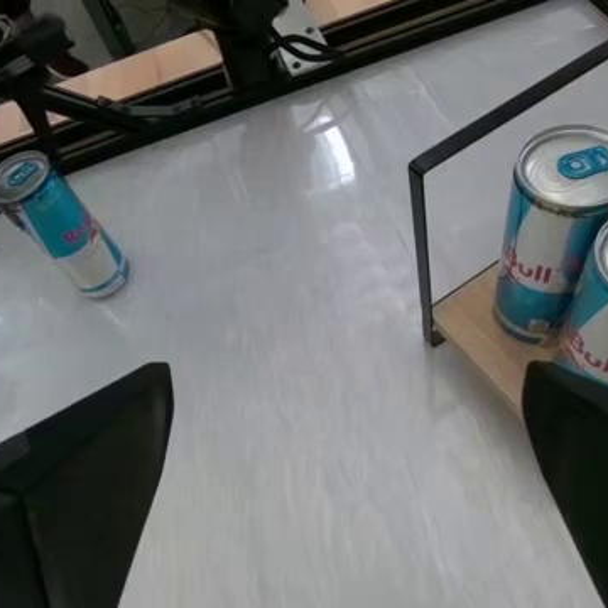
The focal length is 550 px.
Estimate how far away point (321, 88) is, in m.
0.596
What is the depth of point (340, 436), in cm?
38.7
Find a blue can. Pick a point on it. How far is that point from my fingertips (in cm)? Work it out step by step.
Where the fingertips would meet: at (349, 396), depth ~ 10.9 cm
Blue can: at (27, 188), depth ~ 40.2 cm
Ahead = object depth - fingertip depth = 40.2 - 10.9 = 29.3 cm
Right of the fingertips ~ -20.8 cm
Down from the fingertips ~ -10.3 cm
Distance = sqrt(ahead**2 + right**2 + down**2) = sqrt(29.3**2 + (-20.8)**2 + (-10.3)**2) = 37.4 cm
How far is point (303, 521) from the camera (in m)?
0.363
